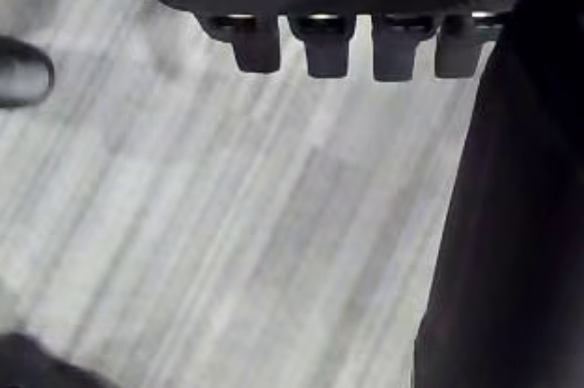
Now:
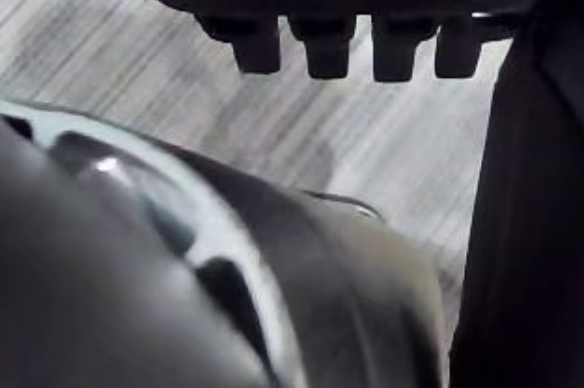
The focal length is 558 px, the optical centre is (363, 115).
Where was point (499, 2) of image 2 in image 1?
on the gripper
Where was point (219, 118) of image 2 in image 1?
[198, 95]
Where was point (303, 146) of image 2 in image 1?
[279, 103]
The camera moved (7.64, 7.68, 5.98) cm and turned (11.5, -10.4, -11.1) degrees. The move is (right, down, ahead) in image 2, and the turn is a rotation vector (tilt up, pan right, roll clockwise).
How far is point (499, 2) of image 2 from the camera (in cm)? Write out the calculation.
Same point in image 1: it moves with the camera, so can't triangulate
Estimated depth ≈ 7.5 cm
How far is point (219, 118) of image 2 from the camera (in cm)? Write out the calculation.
Same point in image 1: (198, 95)
Lens distortion: small
With the camera's turn undone = (198, 95) rotated by (-11.5, 10.4, 11.1) degrees = (298, 185)
Parallax in x = 298 − 219 = 79 px
Pixels from centre = 298 − 363 = -65 px
Depth = (focal length × move right − pixels from centre × move ahead) ÷ parallax = (558 × 7.64 − (-65) × 5.98) ÷ 79 = (4263.12 − (-388.7)) ÷ 79 = 4651.82 ÷ 79 = 58.9 cm
